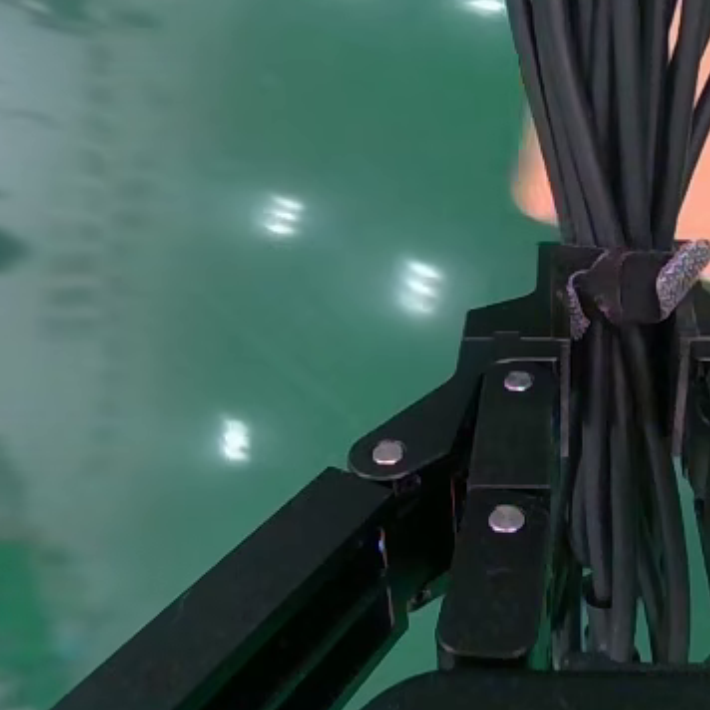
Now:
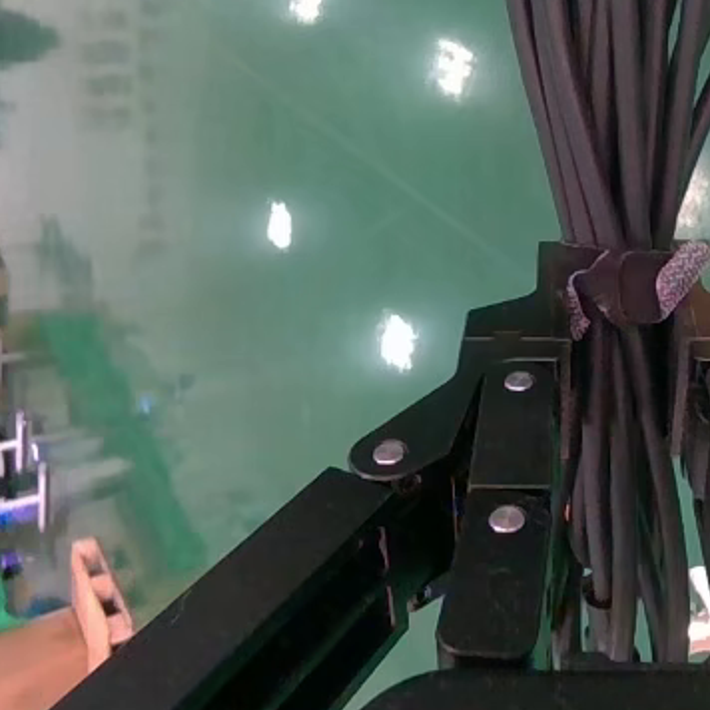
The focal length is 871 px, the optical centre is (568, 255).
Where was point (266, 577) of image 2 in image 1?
on the gripper
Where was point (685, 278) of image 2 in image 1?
on the gripper
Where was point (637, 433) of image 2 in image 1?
on the gripper
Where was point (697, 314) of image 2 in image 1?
on the gripper
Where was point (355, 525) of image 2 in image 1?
on the gripper
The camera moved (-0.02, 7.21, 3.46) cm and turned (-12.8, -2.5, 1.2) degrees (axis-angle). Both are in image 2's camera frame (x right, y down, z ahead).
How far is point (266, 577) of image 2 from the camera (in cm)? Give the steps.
In image 1: it moves with the camera, so can't triangulate
Estimated depth ≈ 8.7 cm
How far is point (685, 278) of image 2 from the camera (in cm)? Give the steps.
In image 1: it moves with the camera, so can't triangulate
Estimated depth ≈ 14.7 cm
